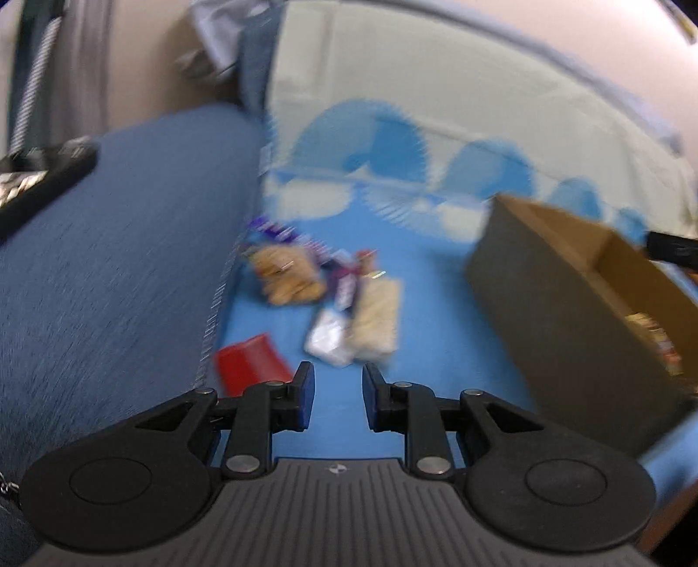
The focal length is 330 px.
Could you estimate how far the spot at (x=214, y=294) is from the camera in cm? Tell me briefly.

It's 25.3 centimeters away.

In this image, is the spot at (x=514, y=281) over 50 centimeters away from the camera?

no

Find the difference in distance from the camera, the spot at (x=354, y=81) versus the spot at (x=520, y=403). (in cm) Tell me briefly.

26.5 centimeters behind.

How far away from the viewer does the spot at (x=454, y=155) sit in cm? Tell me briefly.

Its depth is about 60.8 centimeters.

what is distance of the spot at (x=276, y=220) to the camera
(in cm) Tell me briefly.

Around 50.7 centimeters.

